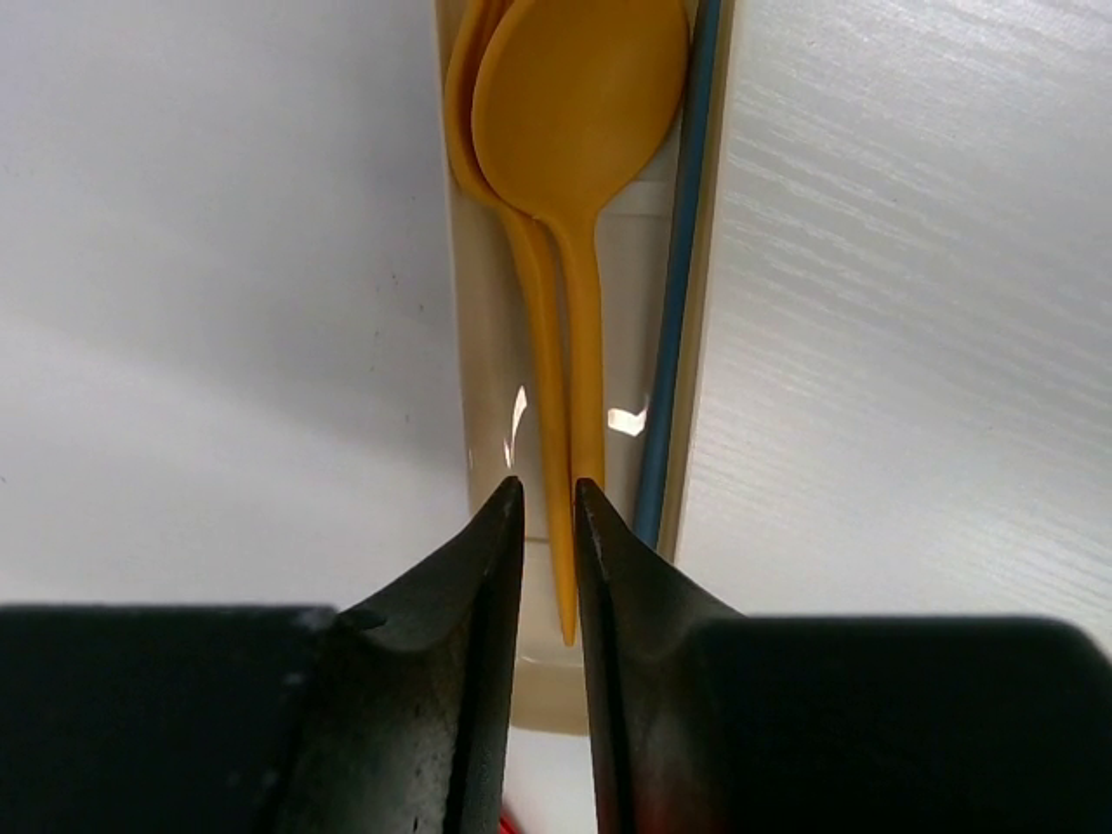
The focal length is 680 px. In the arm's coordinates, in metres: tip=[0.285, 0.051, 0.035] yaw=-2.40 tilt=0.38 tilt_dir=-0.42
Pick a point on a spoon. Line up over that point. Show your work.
Spoon: at (581, 77)
Where the gripper would land: (554, 467)
Gap right in the image ≈ 0.004 m
Gap up in the image ≈ 0.083 m
Image right, in the arm's axes = (cos(yaw), sin(yaw)) = (cos(-2.40), sin(-2.40)) = (-0.737, -0.675)
Image up, in the arm's axes = (-sin(yaw), cos(yaw)) = (0.675, -0.737)
Move = gap right × image right + gap up × image up = 0.004 × (-0.737, -0.675) + 0.083 × (0.675, -0.737) = (0.053, -0.064) m
Target = tip + move = (0.285, 0.051) + (0.053, -0.064) = (0.338, -0.013) m
Length of the move = √(0.053² + (-0.064)²) = 0.083 m
Lined up before moving (within 0.02 m)? 0.083 ≥ 0.02, so no
